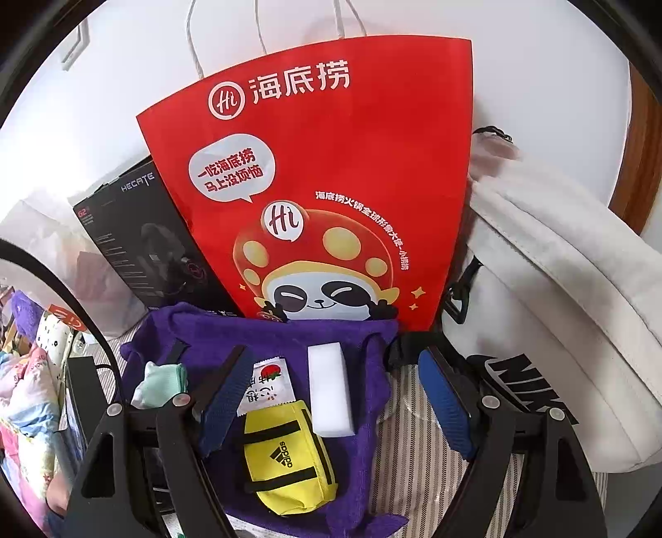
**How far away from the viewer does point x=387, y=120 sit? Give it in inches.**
Roughly 4.7 inches.

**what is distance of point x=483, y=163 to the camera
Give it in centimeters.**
Roughly 14.6 centimeters.

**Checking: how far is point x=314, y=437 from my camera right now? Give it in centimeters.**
Roughly 19.3 centimeters.

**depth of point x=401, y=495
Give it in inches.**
Roughly 6.5 inches.

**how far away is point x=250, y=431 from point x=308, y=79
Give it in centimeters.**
Roughly 27.4 centimeters.

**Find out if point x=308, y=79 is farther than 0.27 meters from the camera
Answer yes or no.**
No.

